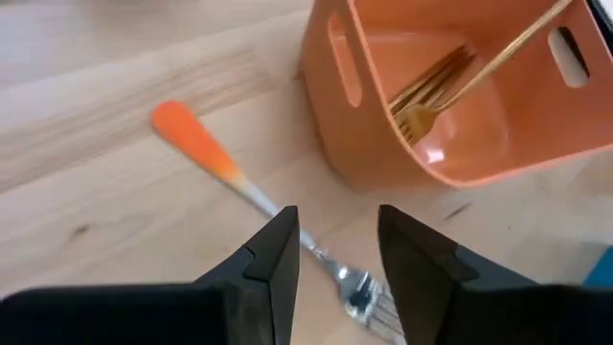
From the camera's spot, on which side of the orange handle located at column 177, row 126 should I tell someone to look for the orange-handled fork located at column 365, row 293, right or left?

Right

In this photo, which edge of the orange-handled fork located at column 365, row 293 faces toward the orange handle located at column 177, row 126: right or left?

Left

